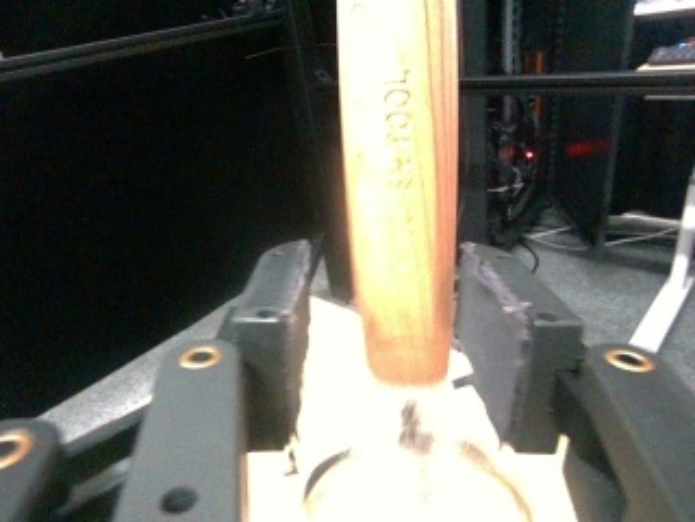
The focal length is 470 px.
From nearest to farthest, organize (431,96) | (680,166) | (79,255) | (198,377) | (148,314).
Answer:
(198,377), (431,96), (79,255), (148,314), (680,166)

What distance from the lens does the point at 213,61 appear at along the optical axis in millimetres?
1305

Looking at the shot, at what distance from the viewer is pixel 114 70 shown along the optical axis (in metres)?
1.109

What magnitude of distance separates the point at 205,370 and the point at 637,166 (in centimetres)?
221.1

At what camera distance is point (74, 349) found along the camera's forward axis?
1.240 meters

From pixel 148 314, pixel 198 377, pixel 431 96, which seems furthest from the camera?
pixel 148 314

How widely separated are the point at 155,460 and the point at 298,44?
4.477 ft

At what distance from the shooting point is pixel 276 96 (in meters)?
1.505

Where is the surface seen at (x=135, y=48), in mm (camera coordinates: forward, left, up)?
(1064, 485, 485)

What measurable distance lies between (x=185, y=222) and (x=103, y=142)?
0.326 meters

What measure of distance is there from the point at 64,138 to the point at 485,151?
1.296 meters

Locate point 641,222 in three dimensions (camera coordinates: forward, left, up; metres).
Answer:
(1.914, -1.184, 0.153)

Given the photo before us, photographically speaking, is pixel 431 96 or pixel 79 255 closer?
pixel 431 96

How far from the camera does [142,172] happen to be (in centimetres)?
124.0

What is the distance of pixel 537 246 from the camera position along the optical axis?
1955 millimetres

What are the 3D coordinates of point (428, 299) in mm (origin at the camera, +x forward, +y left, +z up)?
(96, -16, -8)

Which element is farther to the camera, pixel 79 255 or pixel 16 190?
pixel 79 255

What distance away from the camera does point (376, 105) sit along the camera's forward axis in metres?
0.090

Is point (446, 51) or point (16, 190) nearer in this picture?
point (446, 51)

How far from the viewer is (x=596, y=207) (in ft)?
5.436

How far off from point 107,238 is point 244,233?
0.446m

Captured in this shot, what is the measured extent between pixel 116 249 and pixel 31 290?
220mm

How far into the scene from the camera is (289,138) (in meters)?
1.598
